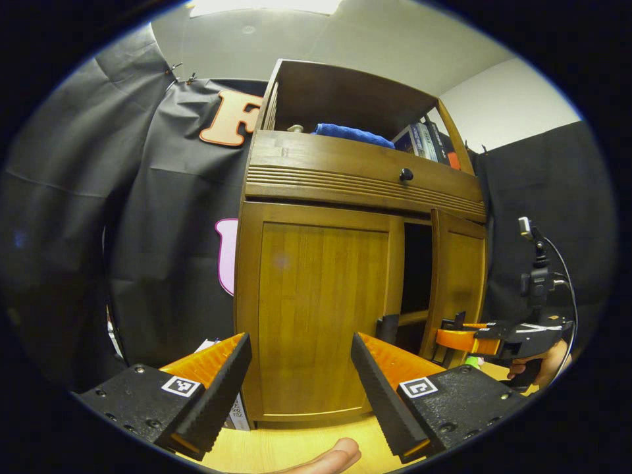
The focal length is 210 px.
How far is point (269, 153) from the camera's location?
0.315 m

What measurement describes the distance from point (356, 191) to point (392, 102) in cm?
54.7

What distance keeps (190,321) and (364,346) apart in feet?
2.134

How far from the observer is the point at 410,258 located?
1.145 feet

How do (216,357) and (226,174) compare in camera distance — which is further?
(226,174)

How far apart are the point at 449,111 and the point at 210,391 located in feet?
3.261

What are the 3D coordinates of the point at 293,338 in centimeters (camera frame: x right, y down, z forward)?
(-3.1, 16.9, 28.4)

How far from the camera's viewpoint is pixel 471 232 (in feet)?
1.067

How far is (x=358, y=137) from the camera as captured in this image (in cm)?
37.6

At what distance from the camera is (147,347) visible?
41.0cm

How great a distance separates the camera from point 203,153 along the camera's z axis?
0.587 metres

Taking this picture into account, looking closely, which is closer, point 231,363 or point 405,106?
point 231,363

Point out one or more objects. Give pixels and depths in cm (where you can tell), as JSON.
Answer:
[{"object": "round drawer knob", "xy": [406, 174], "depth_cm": 34.1}, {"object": "pale bench", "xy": [278, 447]}, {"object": "wooden shoe cabinet", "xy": [343, 197], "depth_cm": 32.4}, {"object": "blue cloth", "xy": [353, 135], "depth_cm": 37.4}, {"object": "dark upright handle", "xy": [388, 328], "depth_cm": 28.3}]

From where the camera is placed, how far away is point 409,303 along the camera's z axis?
34.2cm

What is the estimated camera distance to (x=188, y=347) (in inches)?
21.22

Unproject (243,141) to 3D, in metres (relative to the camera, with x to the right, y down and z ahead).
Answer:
(-0.255, -0.397, 0.673)

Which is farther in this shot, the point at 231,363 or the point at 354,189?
the point at 354,189

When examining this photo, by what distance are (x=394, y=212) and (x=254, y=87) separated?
33.24 inches
